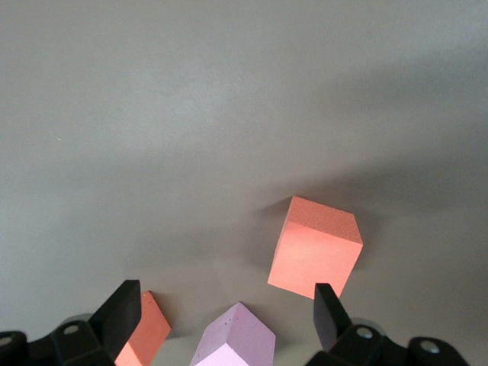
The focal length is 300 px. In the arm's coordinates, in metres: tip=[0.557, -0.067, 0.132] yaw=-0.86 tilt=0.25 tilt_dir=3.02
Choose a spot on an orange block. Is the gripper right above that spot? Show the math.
Orange block: pixel (319, 247)
Where the gripper would land: (262, 212)
Offset right in the picture ≈ 0.053 m
Offset up in the picture ≈ -0.004 m
Picture right, in the arm's axes = (cos(yaw), sin(yaw)) = (cos(-0.86), sin(-0.86)) = (0.652, -0.758)
Picture up, in the arm's axes = (-sin(yaw), cos(yaw)) = (0.758, 0.652)
Move = offset right × picture right + offset up × picture up = 0.053 × (0.652, -0.758) + (-0.004) × (0.758, 0.652) = (0.032, -0.043) m
Target = tip + move = (0.557, -0.067) + (0.032, -0.043) = (0.589, -0.110) m
Distance to move = √(0.032² + (-0.043)²) = 0.054 m
Lined up (within 0.02 m)? 0.054 ≥ 0.02, so no
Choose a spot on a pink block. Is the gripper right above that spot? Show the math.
Pink block: pixel (236, 339)
Where the gripper would land: (262, 212)
Offset right in the picture ≈ -0.020 m
Offset up in the picture ≈ -0.118 m
Picture right, in the arm's axes = (cos(yaw), sin(yaw)) = (cos(-0.86), sin(-0.86)) = (0.652, -0.758)
Picture up, in the arm's axes = (-sin(yaw), cos(yaw)) = (0.758, 0.652)
Move = offset right × picture right + offset up × picture up = -0.020 × (0.652, -0.758) + (-0.118) × (0.758, 0.652) = (-0.102, -0.062) m
Target = tip + move = (0.557, -0.067) + (-0.102, -0.062) = (0.455, -0.129) m
Distance to move = √((-0.102)² + (-0.062)²) = 0.119 m
Lined up (within 0.02 m)? 0.119 ≥ 0.02, so no
